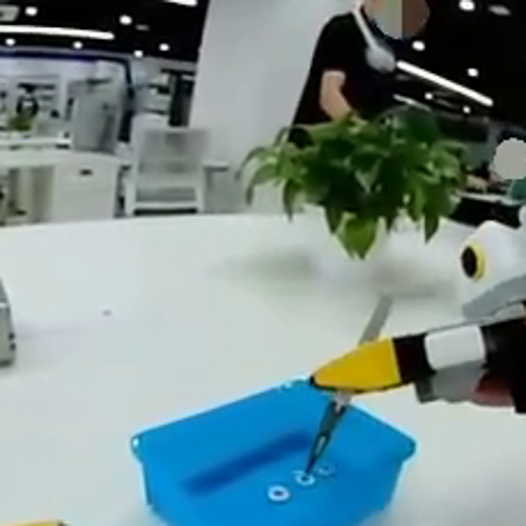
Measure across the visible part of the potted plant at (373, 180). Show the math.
True size ≈ 34.6 cm
Opposite edges: (283, 208), (465, 153)
Apparent size = √((465 − 283)² + (208 − 153)²) = 190 px
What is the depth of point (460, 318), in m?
0.793
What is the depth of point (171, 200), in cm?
283.6
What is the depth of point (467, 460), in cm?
41.2
